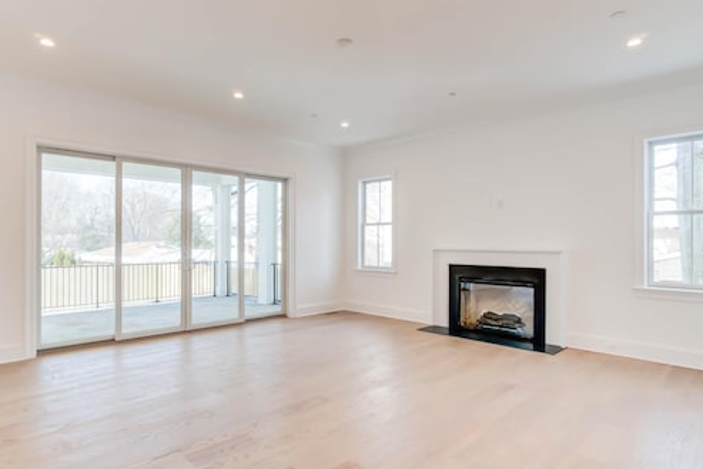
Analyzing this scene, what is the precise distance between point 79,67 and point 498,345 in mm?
5348

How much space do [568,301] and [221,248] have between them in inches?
184

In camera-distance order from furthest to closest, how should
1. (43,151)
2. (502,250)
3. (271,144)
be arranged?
(271,144)
(502,250)
(43,151)

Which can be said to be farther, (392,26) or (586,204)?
(586,204)

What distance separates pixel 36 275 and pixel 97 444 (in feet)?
9.02

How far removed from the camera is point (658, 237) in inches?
184

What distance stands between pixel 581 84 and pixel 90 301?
5988 mm

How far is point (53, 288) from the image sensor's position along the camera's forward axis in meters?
4.74

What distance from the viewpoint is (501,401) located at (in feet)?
10.9

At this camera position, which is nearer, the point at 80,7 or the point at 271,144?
the point at 80,7

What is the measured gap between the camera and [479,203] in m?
6.05

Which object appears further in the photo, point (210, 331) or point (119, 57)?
point (210, 331)

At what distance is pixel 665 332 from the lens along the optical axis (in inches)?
177

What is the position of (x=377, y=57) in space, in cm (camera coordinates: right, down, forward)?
(22, -156, 389)

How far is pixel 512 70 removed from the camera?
163 inches

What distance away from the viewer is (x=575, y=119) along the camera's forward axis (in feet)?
17.1

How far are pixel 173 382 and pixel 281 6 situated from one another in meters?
3.14

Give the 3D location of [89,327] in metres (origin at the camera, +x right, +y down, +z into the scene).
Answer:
(-3.25, 1.15, 5.17)

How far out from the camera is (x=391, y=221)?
23.4ft

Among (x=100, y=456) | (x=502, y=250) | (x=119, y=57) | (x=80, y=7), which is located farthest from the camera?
(x=502, y=250)

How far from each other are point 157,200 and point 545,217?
495 cm

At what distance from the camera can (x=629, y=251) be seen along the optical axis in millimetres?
4761

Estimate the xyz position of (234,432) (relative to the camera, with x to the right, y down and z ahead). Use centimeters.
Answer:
(-76, 129, 270)
